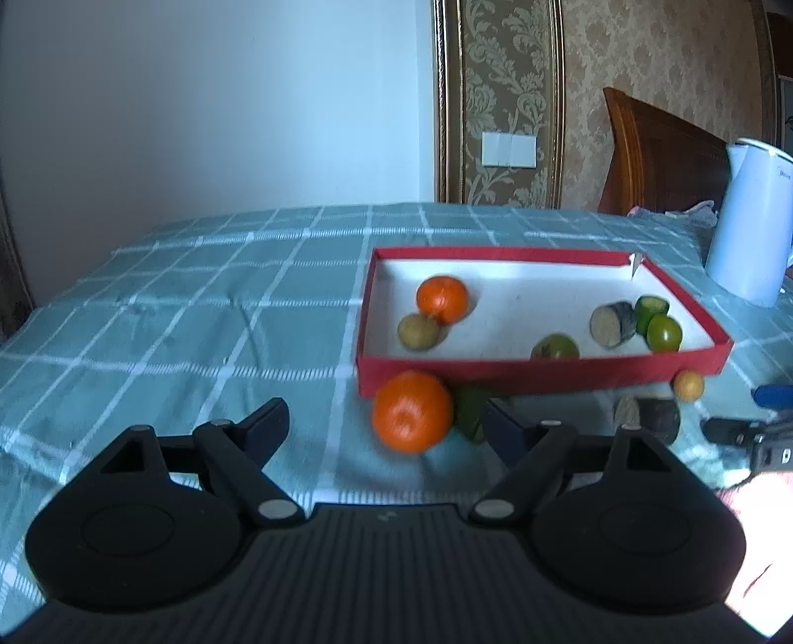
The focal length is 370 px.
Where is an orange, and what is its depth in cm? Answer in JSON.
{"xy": [411, 412], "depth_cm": 17.8}
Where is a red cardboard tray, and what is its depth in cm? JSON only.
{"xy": [527, 294], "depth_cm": 34.4}
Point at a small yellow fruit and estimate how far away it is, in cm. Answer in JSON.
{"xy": [689, 385], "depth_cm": 19.4}
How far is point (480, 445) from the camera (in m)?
0.196
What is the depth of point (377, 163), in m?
0.881
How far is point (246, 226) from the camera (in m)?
0.586
